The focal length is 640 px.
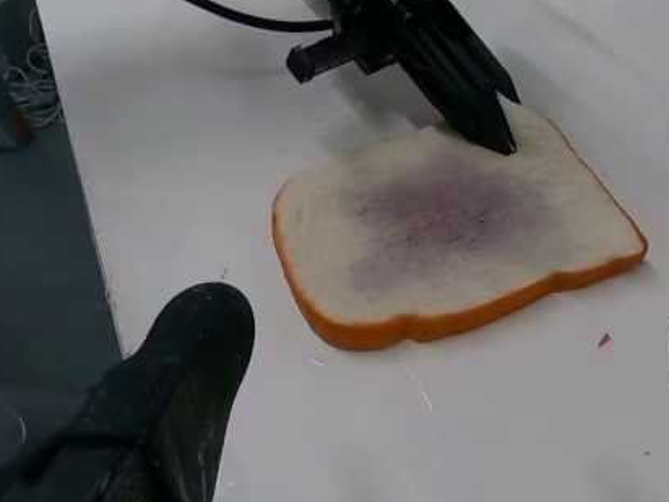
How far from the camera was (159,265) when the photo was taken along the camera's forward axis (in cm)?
28.9

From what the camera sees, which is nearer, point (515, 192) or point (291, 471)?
point (291, 471)

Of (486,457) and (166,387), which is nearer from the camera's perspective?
(166,387)

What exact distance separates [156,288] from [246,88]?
0.137 meters

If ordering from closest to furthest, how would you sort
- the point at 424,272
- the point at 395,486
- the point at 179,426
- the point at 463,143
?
1. the point at 179,426
2. the point at 395,486
3. the point at 424,272
4. the point at 463,143

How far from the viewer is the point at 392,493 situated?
0.209m

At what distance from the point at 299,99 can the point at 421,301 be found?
15.2cm

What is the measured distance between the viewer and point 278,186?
0.311 m

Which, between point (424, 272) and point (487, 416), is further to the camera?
point (424, 272)

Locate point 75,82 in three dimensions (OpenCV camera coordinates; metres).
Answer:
(-0.149, -0.098, 0.389)

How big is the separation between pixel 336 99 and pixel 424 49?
0.221 feet

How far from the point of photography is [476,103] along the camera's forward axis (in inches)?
11.39

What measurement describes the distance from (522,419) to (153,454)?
7.00 inches

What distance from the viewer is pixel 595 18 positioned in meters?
0.372

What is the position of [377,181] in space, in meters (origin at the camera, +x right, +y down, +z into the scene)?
(0.021, -0.032, 0.298)

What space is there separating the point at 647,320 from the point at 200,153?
226 mm

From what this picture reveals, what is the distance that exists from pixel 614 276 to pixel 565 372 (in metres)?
0.051

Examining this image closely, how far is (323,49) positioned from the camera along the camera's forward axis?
292 mm

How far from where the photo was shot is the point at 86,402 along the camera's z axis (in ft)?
0.240

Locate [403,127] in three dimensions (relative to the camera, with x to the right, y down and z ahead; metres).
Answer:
(0.036, -0.063, 0.326)

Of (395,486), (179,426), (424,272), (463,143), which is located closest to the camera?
(179,426)

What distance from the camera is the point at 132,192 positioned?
323 mm

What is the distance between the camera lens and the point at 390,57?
312mm
